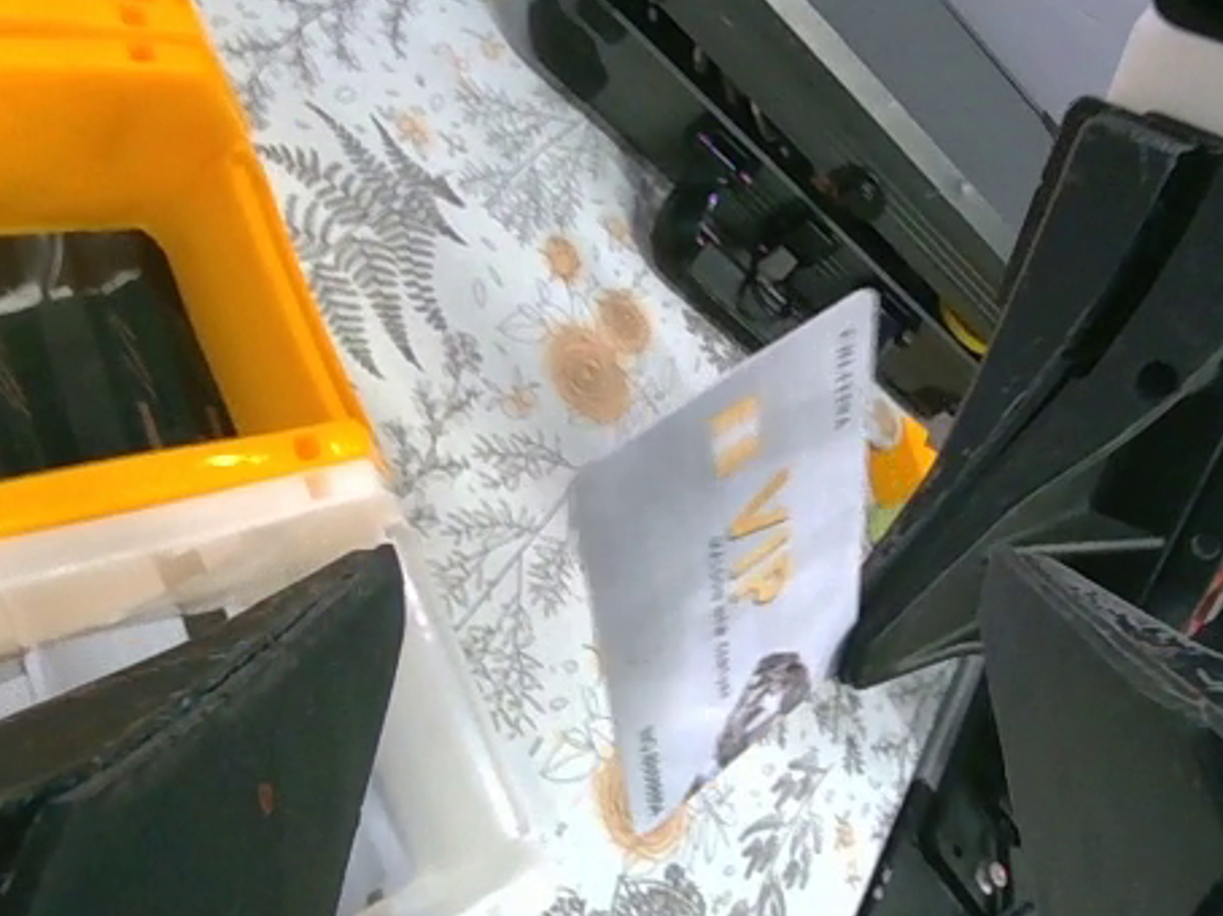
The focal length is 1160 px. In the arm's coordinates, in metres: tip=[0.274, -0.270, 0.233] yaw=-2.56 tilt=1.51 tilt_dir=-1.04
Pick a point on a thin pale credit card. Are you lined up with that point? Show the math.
Thin pale credit card: pixel (720, 510)
Going straight down, the gripper lands at: (628, 616)
Offset right in the image ~ 0.006 m
Offset up in the image ~ 0.014 m
Image right, in the arm's axes = (cos(yaw), sin(yaw)) = (cos(-2.56), sin(-2.56)) = (-0.836, -0.549)
Image up, in the arm's axes = (-sin(yaw), cos(yaw)) = (0.549, -0.836)
Move = offset right * image right + offset up * image up = 0.006 * (-0.836, -0.549) + 0.014 * (0.549, -0.836) = (0.003, -0.015) m
Target = tip + move = (0.274, -0.270) + (0.003, -0.015) = (0.277, -0.285) m
Length of the move = sqrt(0.003**2 + (-0.015)**2) = 0.015 m
Lined up (within 0.02 m)? 0.015 < 0.02, so yes
